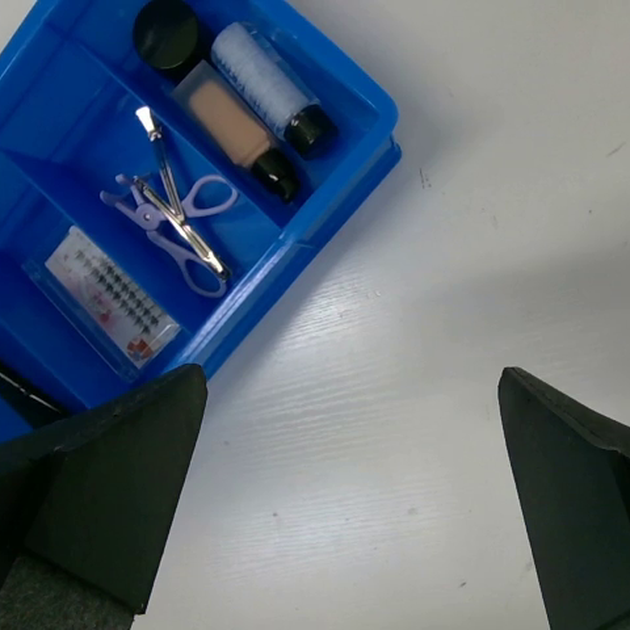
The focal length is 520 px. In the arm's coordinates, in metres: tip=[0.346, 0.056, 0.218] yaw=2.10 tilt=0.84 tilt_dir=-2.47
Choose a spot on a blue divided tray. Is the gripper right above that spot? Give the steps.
Blue divided tray: pixel (45, 134)
Going straight down, the gripper lands at: (412, 327)
Error right in the image ≈ -0.236 m
Error up in the image ≈ 0.127 m
Image right, in the arm's axes = (cos(yaw), sin(yaw)) = (cos(2.10), sin(2.10)) = (-0.505, 0.863)
Image up, in the arm's axes = (-sin(yaw), cos(yaw)) = (-0.863, -0.505)
Move = error right × image right + error up × image up = -0.236 × (-0.505, 0.863) + 0.127 × (-0.863, -0.505) = (0.010, -0.268) m
Target = tip + move = (0.346, 0.056) + (0.010, -0.268) = (0.356, -0.212) m
Length of the move = √(0.010² + (-0.268)²) = 0.268 m
Lined up (within 0.02 m)? 0.268 ≥ 0.02, so no
